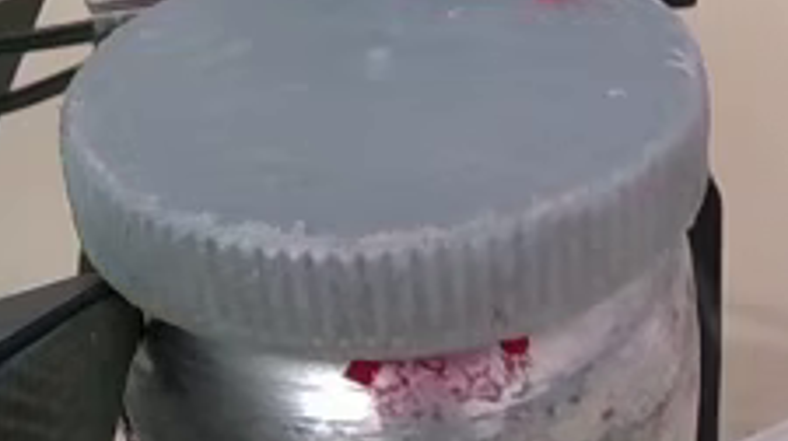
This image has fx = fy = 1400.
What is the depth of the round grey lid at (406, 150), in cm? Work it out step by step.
Actual span ≈ 4.4 cm
Endpoints: (64, 150), (705, 150)
Apparent span = 705 - 64 = 641 px
Distance = focal length × actual span / apparent span = 1400 × 4.4 / 641 = 9.6 cm
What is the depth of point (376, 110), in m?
0.098
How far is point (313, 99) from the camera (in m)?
0.100
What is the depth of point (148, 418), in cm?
10.3
